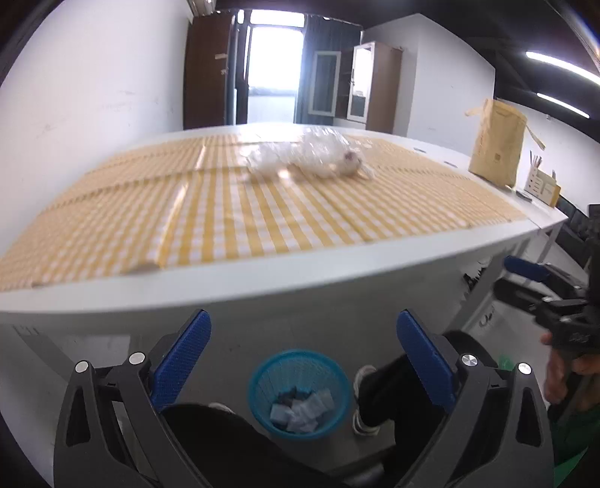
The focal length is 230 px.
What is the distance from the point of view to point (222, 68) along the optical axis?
1.714m

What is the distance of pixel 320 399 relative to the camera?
0.607m

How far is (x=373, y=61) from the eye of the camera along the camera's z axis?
1.903 meters

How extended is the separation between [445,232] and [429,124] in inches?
110.63

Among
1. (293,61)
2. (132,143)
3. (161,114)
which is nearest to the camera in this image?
(132,143)

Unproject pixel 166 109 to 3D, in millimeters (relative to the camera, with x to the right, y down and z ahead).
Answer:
(-1069, -1099, 1331)

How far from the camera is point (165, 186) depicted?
31.5 cm

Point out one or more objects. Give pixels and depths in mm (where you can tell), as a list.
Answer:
- bright doorway (273, 63): 2734 mm
- brown paper bag (494, 146)
- small white holder (540, 184)
- crumpled clear plastic bag (308, 158)
- yellow checked tablecloth (244, 210): 258 mm
- blue mesh bin (300, 393)

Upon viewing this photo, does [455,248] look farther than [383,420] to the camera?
No

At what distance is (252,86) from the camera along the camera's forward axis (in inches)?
114.37

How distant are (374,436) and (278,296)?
78.7 centimetres

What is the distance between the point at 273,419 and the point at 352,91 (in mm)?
3255

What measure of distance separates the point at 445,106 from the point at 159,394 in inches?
130.66

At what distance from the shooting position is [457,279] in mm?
1292

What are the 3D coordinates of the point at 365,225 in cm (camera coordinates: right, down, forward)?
(7.0, -2.7, 25.2)

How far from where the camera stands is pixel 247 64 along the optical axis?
2.562 meters

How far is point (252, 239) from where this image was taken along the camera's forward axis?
21.1cm

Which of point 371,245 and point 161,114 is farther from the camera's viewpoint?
point 161,114
